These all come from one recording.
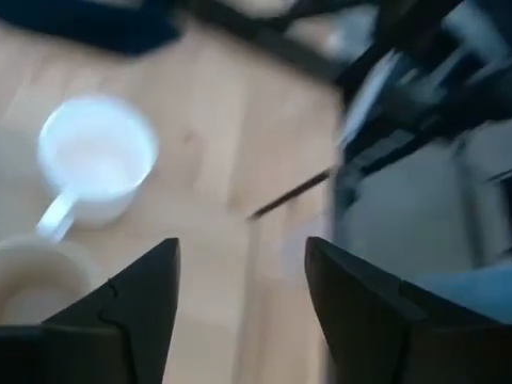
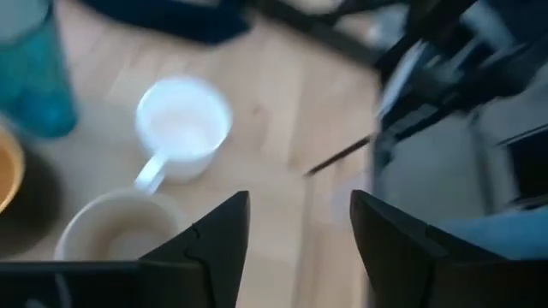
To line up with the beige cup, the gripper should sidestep left.
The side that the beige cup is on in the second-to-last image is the left.
